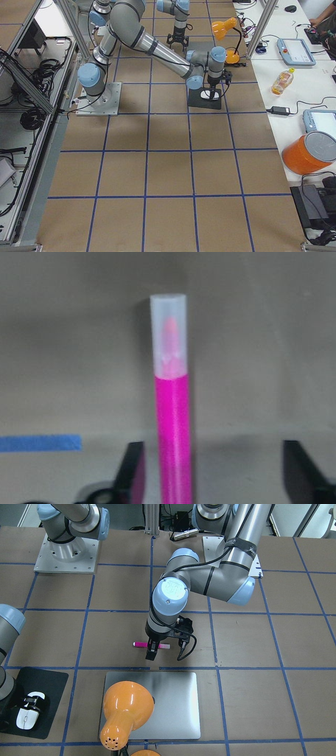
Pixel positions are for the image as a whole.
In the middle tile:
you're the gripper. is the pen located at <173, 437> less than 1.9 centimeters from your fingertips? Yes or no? No
